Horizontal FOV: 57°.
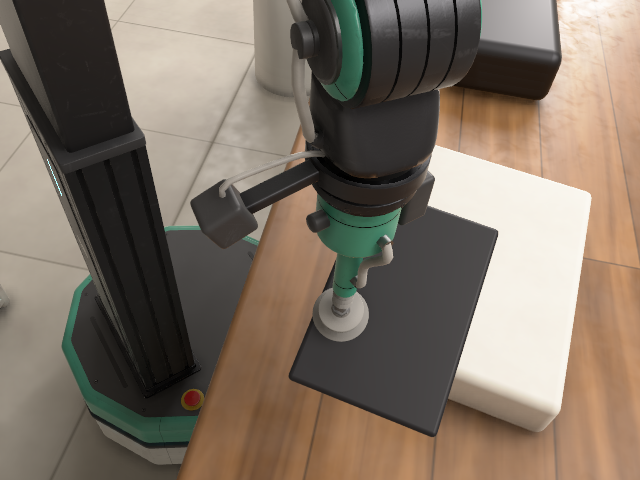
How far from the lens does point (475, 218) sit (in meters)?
0.706

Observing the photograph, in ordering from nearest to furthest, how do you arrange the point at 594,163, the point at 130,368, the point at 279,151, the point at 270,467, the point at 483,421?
the point at 270,467 < the point at 483,421 < the point at 594,163 < the point at 130,368 < the point at 279,151

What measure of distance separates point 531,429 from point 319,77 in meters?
0.472

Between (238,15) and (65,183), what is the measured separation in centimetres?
205.4

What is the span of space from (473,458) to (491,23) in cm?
65.8

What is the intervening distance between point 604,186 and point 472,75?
26.0 cm

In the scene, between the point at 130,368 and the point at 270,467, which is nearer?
the point at 270,467

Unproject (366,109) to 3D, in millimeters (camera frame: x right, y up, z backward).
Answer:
(22, 62, -284)

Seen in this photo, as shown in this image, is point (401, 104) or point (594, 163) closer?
point (401, 104)

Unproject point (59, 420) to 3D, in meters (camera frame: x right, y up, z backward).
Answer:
(-0.635, -0.440, -1.450)

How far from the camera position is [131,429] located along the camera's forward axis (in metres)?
1.234

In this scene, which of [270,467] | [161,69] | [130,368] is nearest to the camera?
[270,467]

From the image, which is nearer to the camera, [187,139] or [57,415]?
[57,415]

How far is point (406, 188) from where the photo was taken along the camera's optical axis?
0.313 meters

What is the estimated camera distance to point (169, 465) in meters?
1.399

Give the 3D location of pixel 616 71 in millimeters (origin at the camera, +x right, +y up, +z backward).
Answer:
(510, 290, -1023)

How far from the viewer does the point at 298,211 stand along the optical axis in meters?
0.776

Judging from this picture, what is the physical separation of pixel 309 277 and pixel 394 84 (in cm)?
47.1

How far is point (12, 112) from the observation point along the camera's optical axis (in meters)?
2.138

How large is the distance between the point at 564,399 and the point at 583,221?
217 millimetres

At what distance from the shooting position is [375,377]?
45.5 cm

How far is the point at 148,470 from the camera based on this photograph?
138.9 centimetres

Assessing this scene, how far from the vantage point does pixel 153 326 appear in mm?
1090
